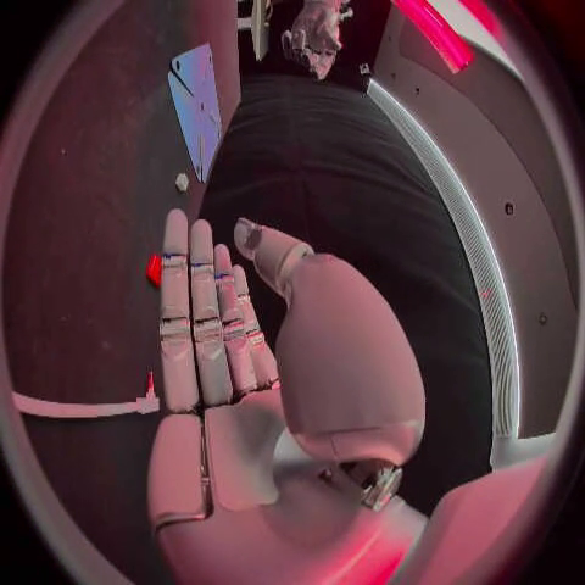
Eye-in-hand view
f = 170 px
Determine whether the point at (x=210, y=159) is positioned farther from the camera than the point at (x=373, y=179). Return JSON.
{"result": false}

Can you tell how far the point at (x=285, y=199) is from the camera? In inches, please. Return JSON.
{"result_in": 31.1}

how far away is the point at (x=155, y=322) from the camera in this shot
In inches, please. Return JSON.
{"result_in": 7.0}

Quick one: depth of the point at (x=419, y=167)? In inches, please. Return JSON.
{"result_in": 38.1}

How much farther from the viewer is the point at (x=263, y=154) than the point at (x=189, y=212)? In inches, please. Return JSON.
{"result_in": 25.5}

